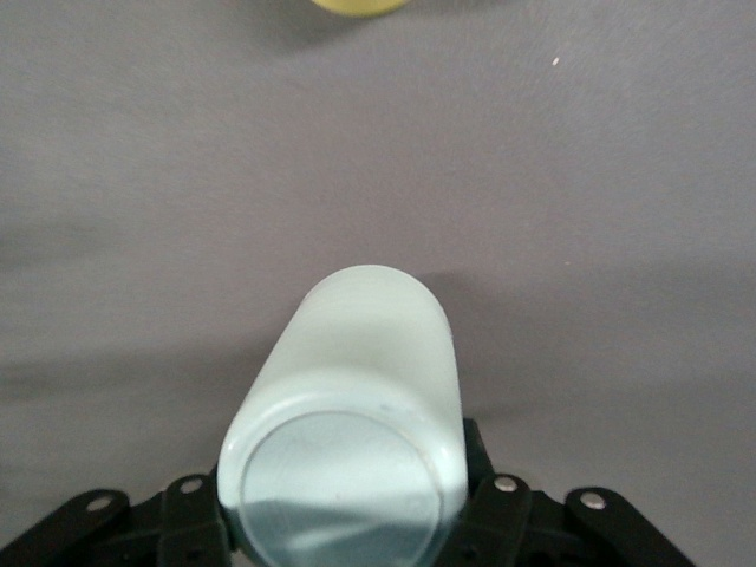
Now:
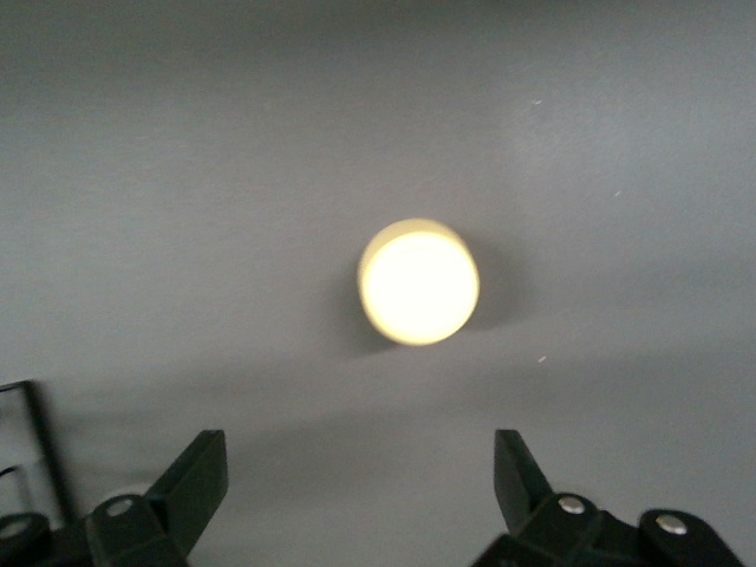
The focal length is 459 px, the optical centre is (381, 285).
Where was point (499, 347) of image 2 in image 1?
[492, 45]
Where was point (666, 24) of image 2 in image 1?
out of view
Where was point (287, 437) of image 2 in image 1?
[175, 185]
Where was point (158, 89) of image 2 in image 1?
out of view
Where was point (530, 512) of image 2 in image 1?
on the gripper
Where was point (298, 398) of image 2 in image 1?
[189, 123]
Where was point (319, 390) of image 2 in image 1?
[220, 110]
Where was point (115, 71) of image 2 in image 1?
out of view
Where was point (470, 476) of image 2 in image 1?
[443, 252]
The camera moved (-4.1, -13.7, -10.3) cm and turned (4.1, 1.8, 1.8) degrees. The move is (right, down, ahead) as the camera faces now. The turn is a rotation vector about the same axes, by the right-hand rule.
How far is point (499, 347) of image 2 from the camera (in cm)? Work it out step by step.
Same point in image 1: (492, 45)
Lens distortion: small
With the camera's turn undone = (492, 45) rotated by (-4.1, -1.8, -1.8) degrees = (467, 84)
Shift in y = 84 − 347 = -263 px
Pixels from centre = 84 − 285 = -201 px
Depth = (focal length × move down − pixels from centre × move ahead) / shift = (459 × (-13.7) − (-201) × (-10.3)) / (-263) = (-6288.3 − 2070.3) / (-263) = -8358.6 / (-263) = 31.8 cm
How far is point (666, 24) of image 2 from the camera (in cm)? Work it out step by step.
Same point in image 1: out of view, so can't triangulate
Estimated depth ≈ 29.3 cm
